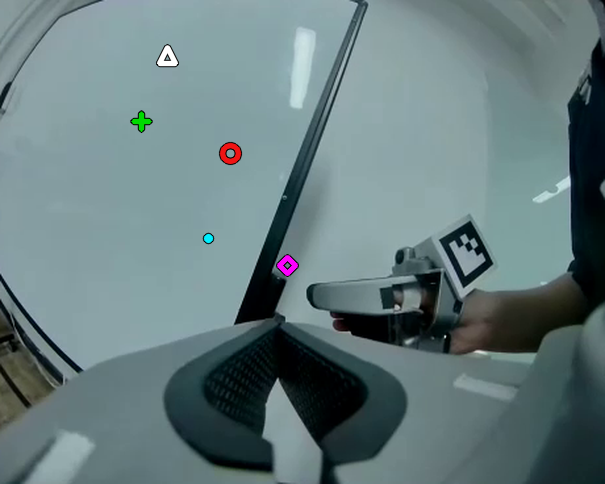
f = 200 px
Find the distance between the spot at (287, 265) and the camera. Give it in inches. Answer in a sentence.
The z-distance from the camera to the spot at (287, 265) is 24.0 inches.
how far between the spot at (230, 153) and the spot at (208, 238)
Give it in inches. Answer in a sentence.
The direct distance between the spot at (230, 153) and the spot at (208, 238) works out to 11.4 inches.
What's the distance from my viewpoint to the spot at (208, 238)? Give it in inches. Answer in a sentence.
The spot at (208, 238) lies at roughly 22.9 inches from the camera.
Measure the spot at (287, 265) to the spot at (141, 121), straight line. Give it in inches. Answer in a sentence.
The spot at (287, 265) and the spot at (141, 121) sit about 30.7 inches from each other.
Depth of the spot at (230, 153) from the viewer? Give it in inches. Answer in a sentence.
The range from the camera to the spot at (230, 153) is 23.0 inches.
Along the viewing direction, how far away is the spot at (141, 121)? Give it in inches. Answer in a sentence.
The range from the camera to the spot at (141, 121) is 21.3 inches.
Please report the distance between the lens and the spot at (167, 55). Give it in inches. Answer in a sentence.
The depth at the spot at (167, 55) is 21.1 inches.
